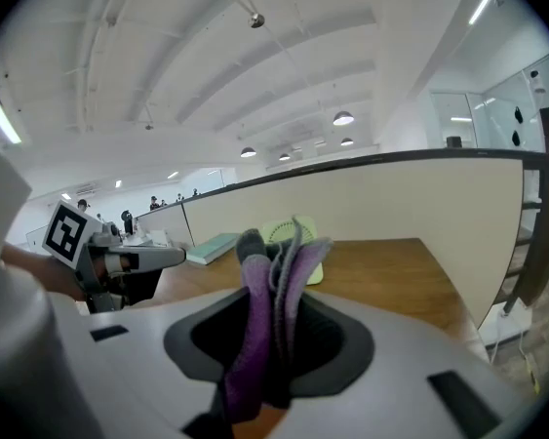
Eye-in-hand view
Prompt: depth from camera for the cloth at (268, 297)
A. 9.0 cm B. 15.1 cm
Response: A. 9.0 cm

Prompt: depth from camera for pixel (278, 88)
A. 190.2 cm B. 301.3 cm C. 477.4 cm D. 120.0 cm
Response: B. 301.3 cm

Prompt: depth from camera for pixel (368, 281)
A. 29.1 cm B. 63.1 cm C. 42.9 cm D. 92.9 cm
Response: A. 29.1 cm

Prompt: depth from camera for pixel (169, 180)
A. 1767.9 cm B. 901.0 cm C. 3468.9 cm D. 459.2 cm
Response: D. 459.2 cm

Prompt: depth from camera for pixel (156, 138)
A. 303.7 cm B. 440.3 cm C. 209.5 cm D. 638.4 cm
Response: A. 303.7 cm

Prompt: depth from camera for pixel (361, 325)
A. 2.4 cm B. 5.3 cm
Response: B. 5.3 cm

